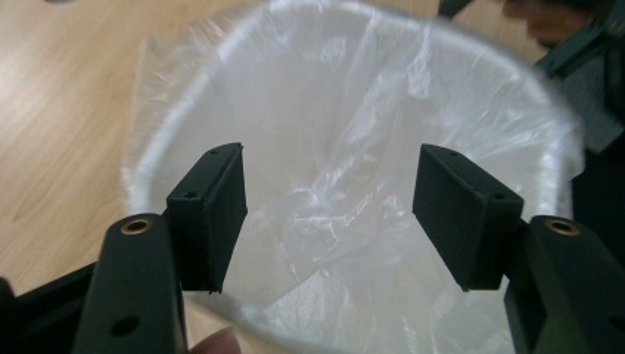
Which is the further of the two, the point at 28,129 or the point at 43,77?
the point at 43,77

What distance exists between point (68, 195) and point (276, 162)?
183 mm

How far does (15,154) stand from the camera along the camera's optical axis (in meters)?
0.27

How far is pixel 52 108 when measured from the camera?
0.28 metres

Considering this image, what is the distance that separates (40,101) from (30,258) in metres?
0.14

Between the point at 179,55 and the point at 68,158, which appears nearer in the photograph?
the point at 68,158

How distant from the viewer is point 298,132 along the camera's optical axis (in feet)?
0.65

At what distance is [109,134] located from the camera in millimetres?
276

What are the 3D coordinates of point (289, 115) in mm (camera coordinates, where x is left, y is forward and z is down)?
(14, 199, -38)

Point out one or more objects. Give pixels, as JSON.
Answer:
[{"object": "bag", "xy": [347, 214]}]

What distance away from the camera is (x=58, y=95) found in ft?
0.95

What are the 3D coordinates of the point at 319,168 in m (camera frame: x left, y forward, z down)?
(-0.004, 0.194, -0.005)

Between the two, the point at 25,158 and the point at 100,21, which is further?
the point at 100,21

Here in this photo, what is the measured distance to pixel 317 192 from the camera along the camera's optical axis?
0.19 m

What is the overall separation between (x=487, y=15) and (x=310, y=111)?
28.4 cm

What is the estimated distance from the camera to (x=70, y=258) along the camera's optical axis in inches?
9.24

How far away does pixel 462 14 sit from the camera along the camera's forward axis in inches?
13.82

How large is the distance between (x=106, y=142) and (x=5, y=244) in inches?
4.01
